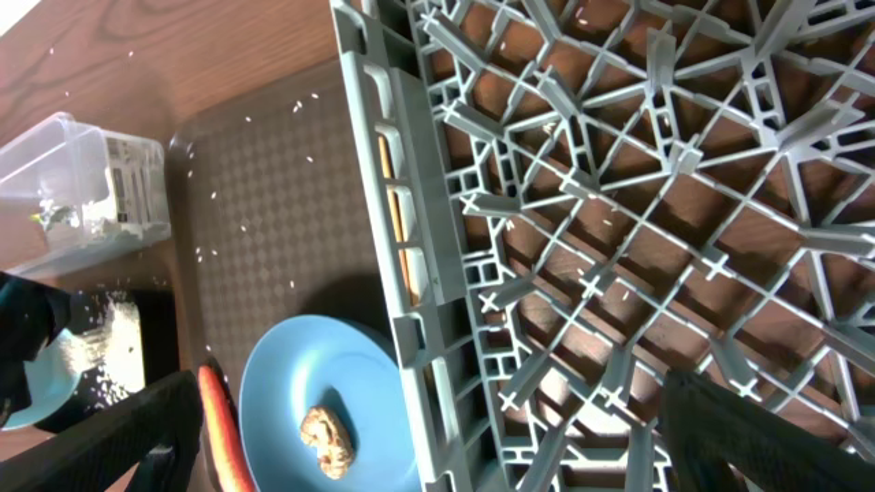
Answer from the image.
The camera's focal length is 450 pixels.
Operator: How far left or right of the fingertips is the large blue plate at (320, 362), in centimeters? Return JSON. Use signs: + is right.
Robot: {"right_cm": -10}
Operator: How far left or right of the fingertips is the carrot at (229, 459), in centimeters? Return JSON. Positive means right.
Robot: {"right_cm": -20}
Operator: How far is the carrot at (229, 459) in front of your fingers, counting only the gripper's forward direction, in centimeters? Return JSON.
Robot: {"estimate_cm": 24}
